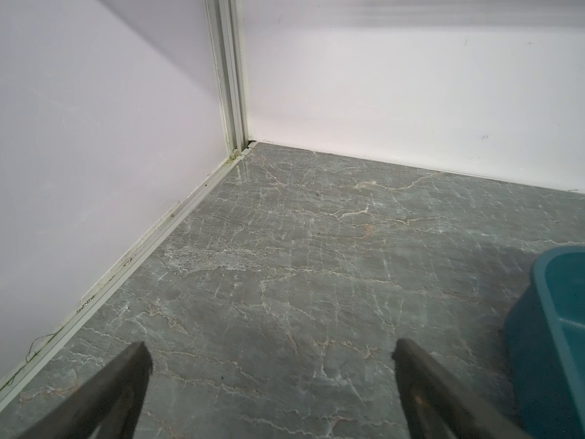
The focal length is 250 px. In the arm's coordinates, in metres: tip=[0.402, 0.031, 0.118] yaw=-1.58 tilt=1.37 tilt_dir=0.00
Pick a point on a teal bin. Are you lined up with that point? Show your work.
Teal bin: pixel (558, 330)
Where the gripper would land, going straight down: (270, 438)
Error right in the image ≈ 0.159 m
Error up in the image ≈ 0.025 m
Image right, in the arm's axes = (cos(yaw), sin(yaw)) = (cos(-1.58), sin(-1.58)) = (-0.009, -1.000)
Image up, in the arm's axes = (-sin(yaw), cos(yaw)) = (1.000, -0.009)
Move = error right · image right + error up · image up = 0.159 · (-0.009, -1.000) + 0.025 · (1.000, -0.009) = (0.024, -0.159) m
Goal = tip + move = (0.402, 0.031) + (0.024, -0.159) = (0.426, -0.128) m
Length of the move = √(0.024² + (-0.159)²) = 0.161 m
Lined up (within 0.02 m)? 0.161 ≥ 0.02, so no
